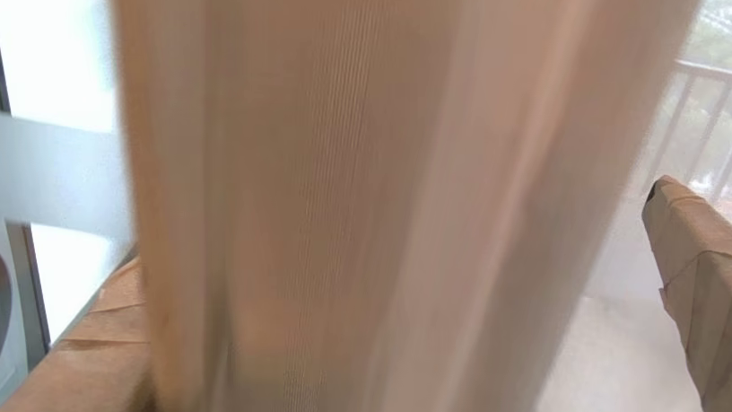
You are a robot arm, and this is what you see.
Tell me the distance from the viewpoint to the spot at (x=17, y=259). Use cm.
140.7cm

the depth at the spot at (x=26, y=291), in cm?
147.5cm

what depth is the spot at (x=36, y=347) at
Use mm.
1563mm

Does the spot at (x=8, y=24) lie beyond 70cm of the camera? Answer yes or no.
yes

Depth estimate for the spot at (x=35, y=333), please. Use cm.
154.8cm

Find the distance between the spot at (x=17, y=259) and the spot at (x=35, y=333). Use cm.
25.1cm

